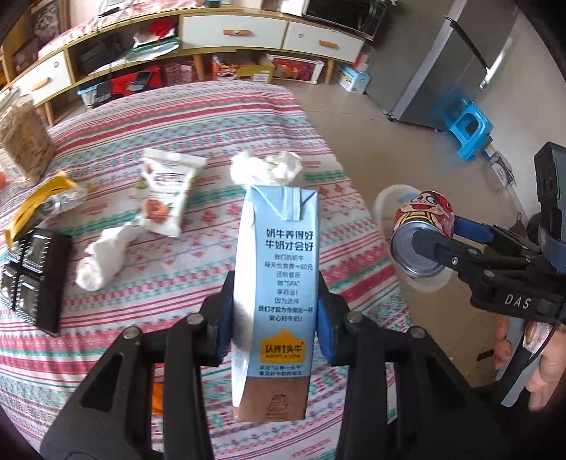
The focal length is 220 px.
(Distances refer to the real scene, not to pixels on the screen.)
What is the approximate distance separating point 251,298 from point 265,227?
0.03 m

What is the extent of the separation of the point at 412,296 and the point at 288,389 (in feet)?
2.25

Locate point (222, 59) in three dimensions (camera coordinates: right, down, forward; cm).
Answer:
(-24.4, -77.5, 80.1)

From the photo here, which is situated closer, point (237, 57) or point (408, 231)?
point (408, 231)

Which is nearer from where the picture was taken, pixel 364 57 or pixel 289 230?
pixel 289 230

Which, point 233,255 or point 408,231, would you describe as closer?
point 408,231

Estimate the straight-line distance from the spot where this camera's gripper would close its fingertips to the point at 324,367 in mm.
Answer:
113

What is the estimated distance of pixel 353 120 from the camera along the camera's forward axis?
967 millimetres

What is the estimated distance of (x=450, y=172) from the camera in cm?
103.8

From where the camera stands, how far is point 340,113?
0.97 metres

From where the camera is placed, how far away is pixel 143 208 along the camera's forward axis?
7.64 inches

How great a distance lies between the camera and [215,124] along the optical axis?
28.3cm

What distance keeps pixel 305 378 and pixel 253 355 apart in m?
0.03

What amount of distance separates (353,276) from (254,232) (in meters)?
0.16

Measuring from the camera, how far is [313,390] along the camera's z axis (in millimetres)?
150

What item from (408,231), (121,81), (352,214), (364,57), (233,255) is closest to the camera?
(408,231)

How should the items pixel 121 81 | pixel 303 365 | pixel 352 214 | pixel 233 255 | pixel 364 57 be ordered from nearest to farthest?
1. pixel 303 365
2. pixel 233 255
3. pixel 352 214
4. pixel 121 81
5. pixel 364 57

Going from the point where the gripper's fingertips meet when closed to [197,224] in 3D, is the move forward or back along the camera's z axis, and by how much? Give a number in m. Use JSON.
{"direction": "forward", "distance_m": 0.078}

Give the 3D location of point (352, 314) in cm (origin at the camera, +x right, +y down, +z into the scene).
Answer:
(3.2, 3.7, 7.8)

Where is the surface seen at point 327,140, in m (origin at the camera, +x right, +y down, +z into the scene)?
(0.217, -0.335, 0.825)

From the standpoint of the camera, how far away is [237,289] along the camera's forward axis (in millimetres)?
94

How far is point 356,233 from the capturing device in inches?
9.76

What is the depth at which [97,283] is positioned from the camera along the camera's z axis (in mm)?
139

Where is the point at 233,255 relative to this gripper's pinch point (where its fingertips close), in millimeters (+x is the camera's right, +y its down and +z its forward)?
(-38, -4, 71)

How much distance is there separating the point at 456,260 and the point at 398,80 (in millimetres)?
1332

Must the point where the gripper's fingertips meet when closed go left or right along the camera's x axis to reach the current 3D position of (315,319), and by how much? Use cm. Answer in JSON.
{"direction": "right", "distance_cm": 1.9}

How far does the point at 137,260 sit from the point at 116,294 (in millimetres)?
41
